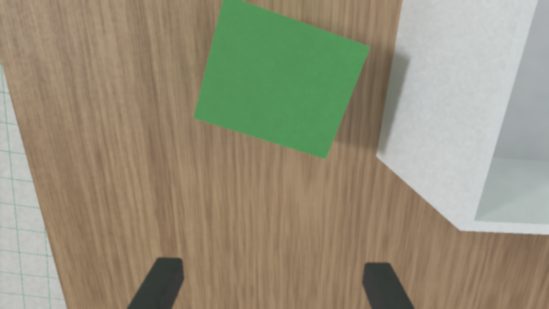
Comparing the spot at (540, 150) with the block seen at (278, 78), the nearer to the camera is the block seen at (278, 78).
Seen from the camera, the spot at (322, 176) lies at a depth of 19.9 cm.
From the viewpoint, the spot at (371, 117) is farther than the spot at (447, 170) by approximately 6.8 cm.
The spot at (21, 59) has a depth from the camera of 17.4 cm.
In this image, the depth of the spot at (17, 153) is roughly 19.1 cm.
